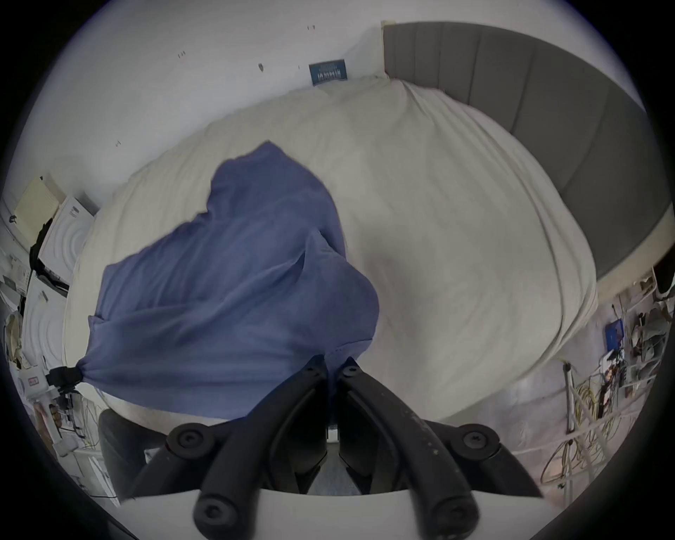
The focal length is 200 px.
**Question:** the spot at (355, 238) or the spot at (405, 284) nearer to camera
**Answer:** The spot at (405, 284).

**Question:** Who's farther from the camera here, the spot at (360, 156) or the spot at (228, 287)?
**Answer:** The spot at (360, 156).

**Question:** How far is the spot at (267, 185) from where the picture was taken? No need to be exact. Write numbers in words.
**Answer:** Eleven inches.

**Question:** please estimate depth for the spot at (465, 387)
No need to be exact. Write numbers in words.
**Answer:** Six inches.

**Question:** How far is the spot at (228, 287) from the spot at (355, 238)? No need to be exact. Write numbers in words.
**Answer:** Six inches.

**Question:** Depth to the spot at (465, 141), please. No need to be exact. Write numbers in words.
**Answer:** Eleven inches.

